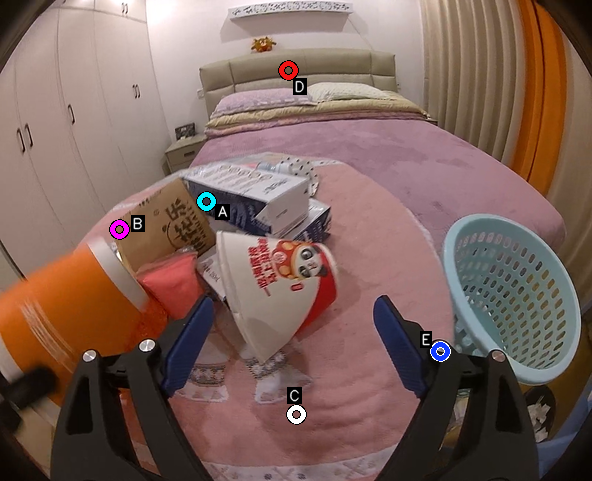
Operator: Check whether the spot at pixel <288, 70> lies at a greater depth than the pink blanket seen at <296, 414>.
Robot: Yes
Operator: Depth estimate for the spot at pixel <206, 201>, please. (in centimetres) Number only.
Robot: 19.9
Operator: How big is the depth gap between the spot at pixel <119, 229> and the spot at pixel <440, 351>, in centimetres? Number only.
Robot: 8.3
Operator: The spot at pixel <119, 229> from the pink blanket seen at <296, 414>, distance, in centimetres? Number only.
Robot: 19.4
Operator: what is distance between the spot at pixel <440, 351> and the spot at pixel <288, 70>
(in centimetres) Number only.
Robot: 222.5
